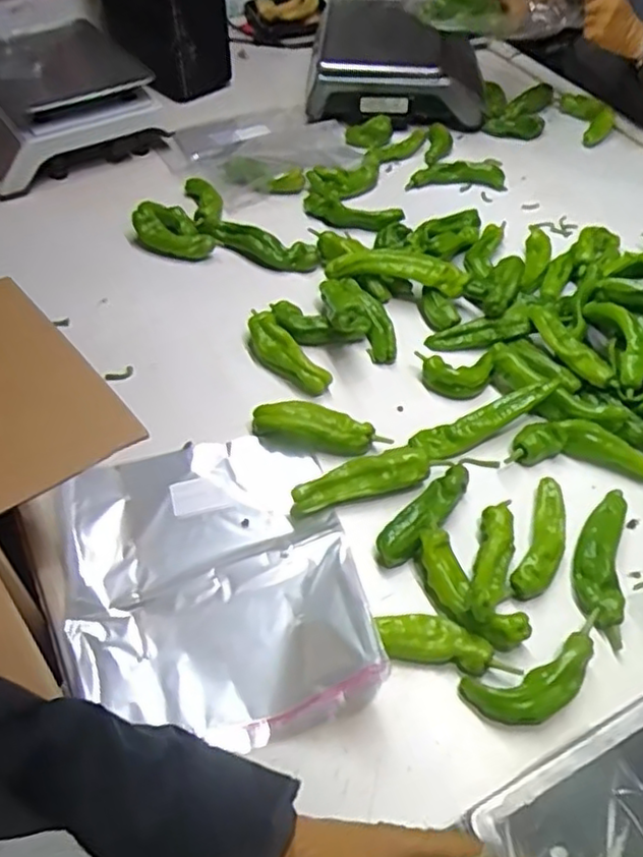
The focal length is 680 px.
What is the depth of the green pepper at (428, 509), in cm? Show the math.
Edges: (377, 563), (468, 472)
Actual size ≈ 13.8 cm
Size in pixels = √((468 - 377)² + (563 - 472)²) = 129 px
Depth = focal length · actual size / size in pixels = 680 · 13.8 / 129 = 72.7 cm
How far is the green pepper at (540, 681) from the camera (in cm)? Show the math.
Edges: (458, 693), (593, 625)
Actual size ≈ 13.6 cm
Size in pixels = √((593 - 458)² + (693 - 625)²) = 151 px
Depth = focal length · actual size / size in pixels = 680 · 13.6 / 151 = 61.2 cm
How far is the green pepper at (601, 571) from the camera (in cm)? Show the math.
Edges: (618, 490), (615, 652)
Actual size ≈ 16.5 cm
Size in pixels = √((618 - 615)² + (652 - 490)²) = 162 px
Depth = focal length · actual size / size in pixels = 680 · 16.5 / 162 = 69.3 cm
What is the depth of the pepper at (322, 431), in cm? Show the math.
Edges: (252, 412), (393, 443)
Actual size ≈ 16.7 cm
Size in pixels = √((393 - 252)² + (443 - 412)²) = 144 px
Depth = focal length · actual size / size in pixels = 680 · 16.7 / 144 = 78.9 cm
